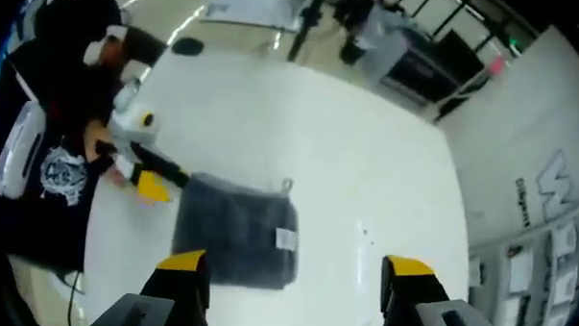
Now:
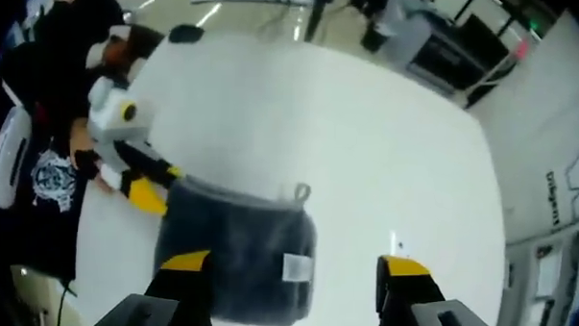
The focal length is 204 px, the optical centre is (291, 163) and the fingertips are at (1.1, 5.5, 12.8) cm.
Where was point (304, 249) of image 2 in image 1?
[290, 227]
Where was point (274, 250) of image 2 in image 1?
[266, 227]
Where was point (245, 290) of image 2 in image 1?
[244, 258]
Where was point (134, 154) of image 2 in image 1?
[147, 154]
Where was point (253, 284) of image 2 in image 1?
[251, 253]
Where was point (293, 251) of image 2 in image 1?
[282, 227]
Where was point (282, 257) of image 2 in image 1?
[275, 230]
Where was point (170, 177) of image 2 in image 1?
[181, 176]
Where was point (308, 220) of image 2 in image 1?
[292, 205]
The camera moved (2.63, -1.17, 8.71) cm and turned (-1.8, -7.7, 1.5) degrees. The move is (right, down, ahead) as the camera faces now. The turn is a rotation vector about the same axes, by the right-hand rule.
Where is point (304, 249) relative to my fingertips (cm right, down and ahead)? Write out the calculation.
Match in image 1: (290, 227)
Lens distortion: too large to triangulate
Depth by eye ~ 22.1 cm
Right of the camera ~ 1.5 cm
Down from the camera ~ 9.9 cm
Offset = (right, down, depth) - fingertips = (1.5, 9.9, 22.1) - (1.1, 5.5, 12.8) = (0.4, 4.4, 9.3) cm
Is that point where the fingertips would close? no
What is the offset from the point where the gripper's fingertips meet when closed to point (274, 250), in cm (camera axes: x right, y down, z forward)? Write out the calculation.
Match in image 1: (266, 227)
Lens distortion: too large to triangulate
Depth by eye ~ 20.7 cm
Right of the camera ~ -1.9 cm
Down from the camera ~ 9.4 cm
Offset = (right, down, depth) - fingertips = (-1.9, 9.4, 20.7) - (1.1, 5.5, 12.8) = (-3.0, 3.9, 7.9) cm
Is that point where the fingertips would close? no
